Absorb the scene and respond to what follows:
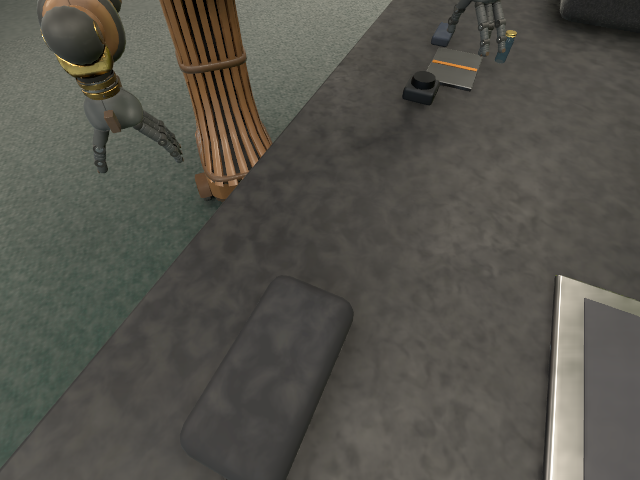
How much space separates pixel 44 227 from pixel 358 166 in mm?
1652

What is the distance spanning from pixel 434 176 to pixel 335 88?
44.5cm

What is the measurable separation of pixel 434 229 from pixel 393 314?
0.222 meters

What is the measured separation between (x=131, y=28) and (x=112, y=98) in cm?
308.6

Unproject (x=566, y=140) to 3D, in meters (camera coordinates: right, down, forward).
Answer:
(0.649, -0.262, 0.896)

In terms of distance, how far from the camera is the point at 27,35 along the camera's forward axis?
2833mm

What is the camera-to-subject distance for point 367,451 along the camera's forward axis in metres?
0.487

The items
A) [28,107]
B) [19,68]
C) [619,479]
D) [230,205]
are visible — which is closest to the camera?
[619,479]

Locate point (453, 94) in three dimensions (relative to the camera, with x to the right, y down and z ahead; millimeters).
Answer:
(401, -437, 1022)

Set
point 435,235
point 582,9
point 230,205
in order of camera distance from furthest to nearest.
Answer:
1. point 582,9
2. point 230,205
3. point 435,235

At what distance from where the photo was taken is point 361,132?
0.914 meters

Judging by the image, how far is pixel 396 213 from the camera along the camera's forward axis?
748 millimetres

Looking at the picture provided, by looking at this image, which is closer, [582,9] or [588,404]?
[588,404]

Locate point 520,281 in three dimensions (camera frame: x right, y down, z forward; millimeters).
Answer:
(382, 79, 649)

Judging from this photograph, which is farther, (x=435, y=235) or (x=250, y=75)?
(x=250, y=75)

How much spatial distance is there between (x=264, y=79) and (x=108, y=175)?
124.4cm

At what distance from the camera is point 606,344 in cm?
55.9

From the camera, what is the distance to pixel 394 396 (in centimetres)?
53.0

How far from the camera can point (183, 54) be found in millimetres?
1252

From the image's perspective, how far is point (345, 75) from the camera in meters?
1.083

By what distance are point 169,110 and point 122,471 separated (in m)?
2.214

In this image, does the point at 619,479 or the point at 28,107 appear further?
the point at 28,107

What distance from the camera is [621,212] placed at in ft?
2.464
